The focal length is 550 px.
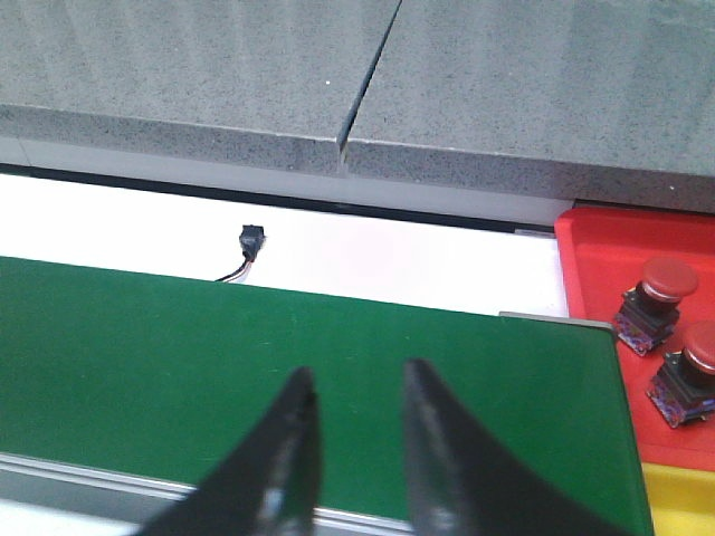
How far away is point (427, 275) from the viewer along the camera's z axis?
50.9cm

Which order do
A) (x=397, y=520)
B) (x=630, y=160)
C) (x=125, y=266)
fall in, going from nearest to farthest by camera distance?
1. (x=397, y=520)
2. (x=630, y=160)
3. (x=125, y=266)

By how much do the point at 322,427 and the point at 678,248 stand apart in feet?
1.279

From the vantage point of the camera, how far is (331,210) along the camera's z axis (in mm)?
580

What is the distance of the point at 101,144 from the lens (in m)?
0.563

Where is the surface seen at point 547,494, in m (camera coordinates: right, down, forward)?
(0.023, 0.029, 0.067)

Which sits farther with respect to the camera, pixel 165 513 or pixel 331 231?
pixel 331 231

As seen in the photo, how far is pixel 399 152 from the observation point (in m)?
0.500

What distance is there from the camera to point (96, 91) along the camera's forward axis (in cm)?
57.0

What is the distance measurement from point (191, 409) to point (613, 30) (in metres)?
0.658

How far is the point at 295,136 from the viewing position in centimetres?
50.6

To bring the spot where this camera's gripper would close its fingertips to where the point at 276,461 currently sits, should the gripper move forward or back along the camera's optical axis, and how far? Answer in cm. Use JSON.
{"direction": "back", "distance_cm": 3.9}

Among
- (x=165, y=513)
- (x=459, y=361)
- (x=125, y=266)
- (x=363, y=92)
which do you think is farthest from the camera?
(x=363, y=92)

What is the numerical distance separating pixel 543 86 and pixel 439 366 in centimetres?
36.1

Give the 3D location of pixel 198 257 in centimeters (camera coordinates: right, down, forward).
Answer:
(-15.0, 0.2, 52.9)

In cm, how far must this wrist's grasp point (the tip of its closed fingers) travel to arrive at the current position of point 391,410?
22.4

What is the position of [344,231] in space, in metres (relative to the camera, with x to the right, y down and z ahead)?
(-0.010, -0.024, 0.554)

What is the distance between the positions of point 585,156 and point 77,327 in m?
0.424

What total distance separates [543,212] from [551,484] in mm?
498

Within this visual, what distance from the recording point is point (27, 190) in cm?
61.0

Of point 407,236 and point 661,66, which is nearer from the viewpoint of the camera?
point 407,236

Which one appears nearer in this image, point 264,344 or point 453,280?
point 264,344

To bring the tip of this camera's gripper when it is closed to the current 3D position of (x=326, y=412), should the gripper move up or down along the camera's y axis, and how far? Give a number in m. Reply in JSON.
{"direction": "down", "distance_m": 0.062}

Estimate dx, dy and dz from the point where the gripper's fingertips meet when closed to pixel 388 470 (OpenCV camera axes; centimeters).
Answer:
(1.6, 8.7, 18.8)

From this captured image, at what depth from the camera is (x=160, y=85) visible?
0.579 meters

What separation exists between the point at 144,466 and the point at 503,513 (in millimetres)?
291

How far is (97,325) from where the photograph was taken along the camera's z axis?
37.8 cm
